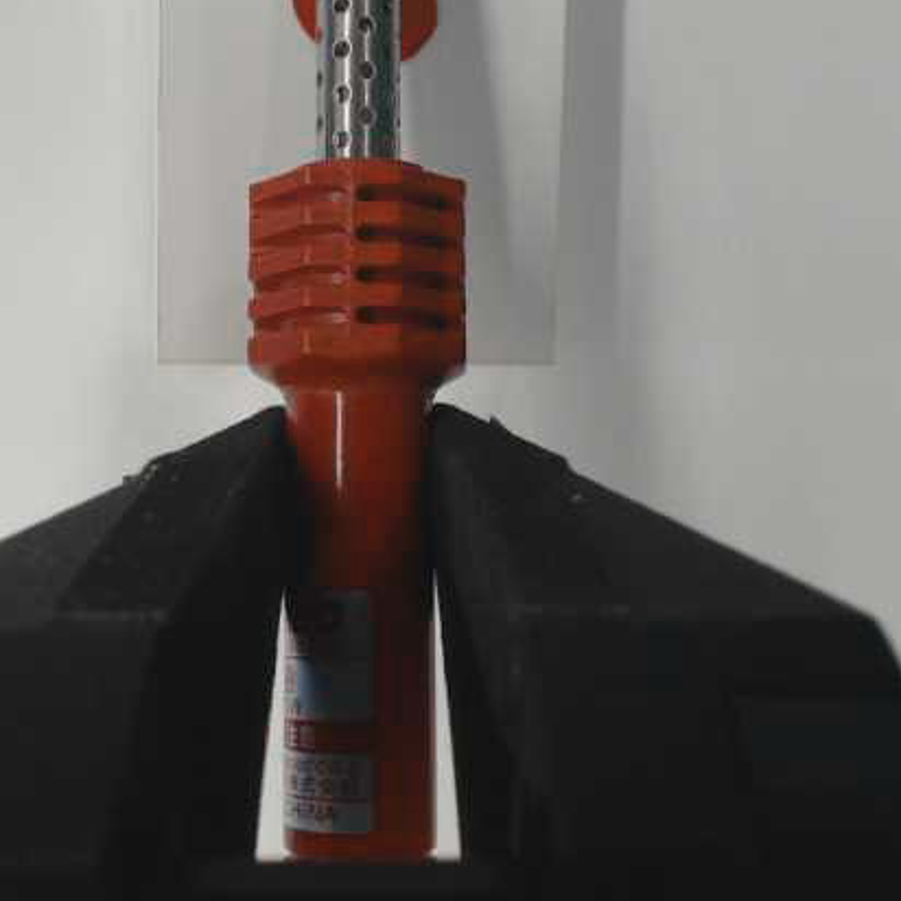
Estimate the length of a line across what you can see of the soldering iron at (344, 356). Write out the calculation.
True span ≈ 2.4 cm
Opposite edges: (250, 356), (466, 356)
Span in pixels = 466 − 250 = 216 px
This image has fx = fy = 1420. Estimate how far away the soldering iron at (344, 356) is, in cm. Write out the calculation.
Distance = focal length × true span / span in pixels = 1420 × 2.4 / 216 = 15.8 cm
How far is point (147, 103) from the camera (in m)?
0.20
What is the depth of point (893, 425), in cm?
22.7
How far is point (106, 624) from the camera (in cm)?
8.2
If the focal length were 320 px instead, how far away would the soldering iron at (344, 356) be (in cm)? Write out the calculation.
Distance = focal length × true span / span in pixels = 320 × 2.4 / 216 = 3.6 cm
